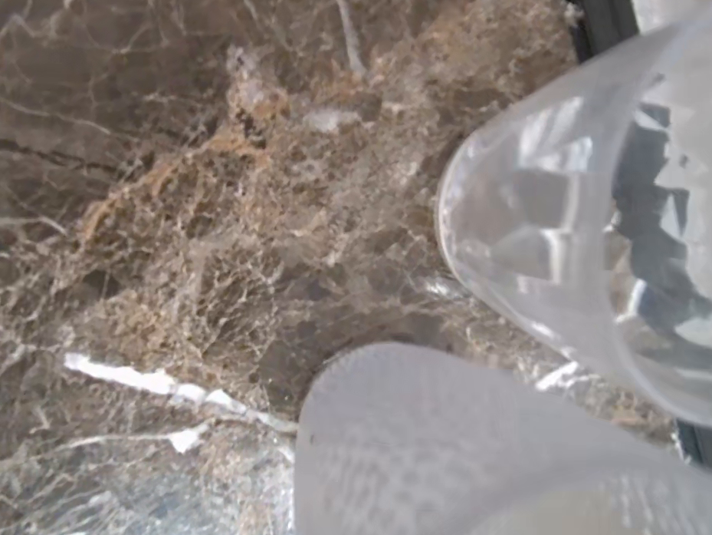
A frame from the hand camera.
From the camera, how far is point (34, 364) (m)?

Close to 0.135 meters.

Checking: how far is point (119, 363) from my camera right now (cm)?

The depth is 14.2 centimeters.

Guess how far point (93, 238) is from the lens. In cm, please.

It's about 13.7 centimeters away.

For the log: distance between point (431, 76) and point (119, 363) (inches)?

approx 4.8 inches

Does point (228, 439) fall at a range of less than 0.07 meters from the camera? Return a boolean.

false

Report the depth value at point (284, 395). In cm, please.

Point (284, 395) sits about 15.9 centimeters away.

